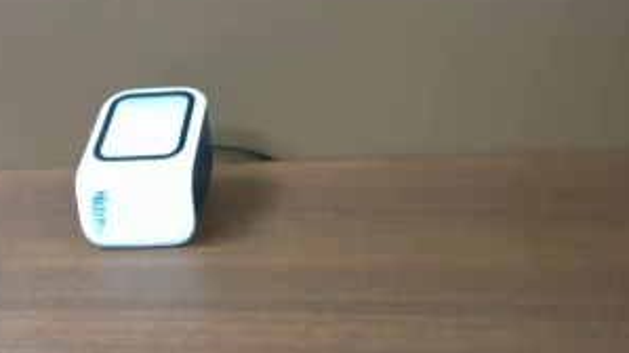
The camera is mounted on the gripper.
- Compare the point at (592, 301) with the point at (320, 57): which one is closer to the camera?
Options: the point at (592, 301) | the point at (320, 57)
- the point at (592, 301)
- The point at (419, 51) — depth?
Options: 922 millimeters | 586 millimeters
- 586 millimeters
- Find the depth of the point at (110, 295).
Options: 1832 millimeters | 459 millimeters | 917 millimeters | 230 millimeters
- 459 millimeters
- Tell me how far into the scene the point at (571, 66) sits, measured from the camera.
Options: 581 millimeters | 318 millimeters | 174 millimeters
- 581 millimeters
- So how far away from us is the point at (72, 274) in this picture?
Options: 485 millimeters | 118 millimeters | 58 millimeters | 239 millimeters
- 485 millimeters
- So how far away from us is the point at (15, 288) in this picture?
Options: 219 millimeters | 101 millimeters | 473 millimeters
- 473 millimeters
